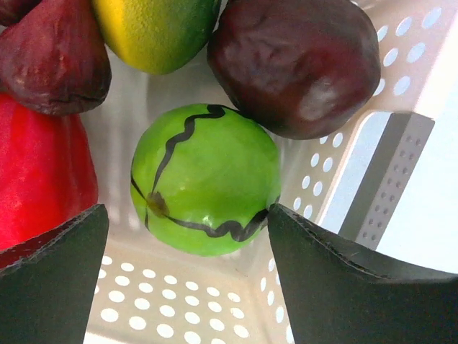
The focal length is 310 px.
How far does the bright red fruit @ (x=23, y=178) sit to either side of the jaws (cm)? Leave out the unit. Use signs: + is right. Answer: -8.1
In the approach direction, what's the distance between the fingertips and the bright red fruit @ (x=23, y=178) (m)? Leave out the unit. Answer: 0.014
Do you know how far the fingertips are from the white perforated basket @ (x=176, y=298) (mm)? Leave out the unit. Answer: 73
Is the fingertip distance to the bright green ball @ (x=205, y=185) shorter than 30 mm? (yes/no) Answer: yes
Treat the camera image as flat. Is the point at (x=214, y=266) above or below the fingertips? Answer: below
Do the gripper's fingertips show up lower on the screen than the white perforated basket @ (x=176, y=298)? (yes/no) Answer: no
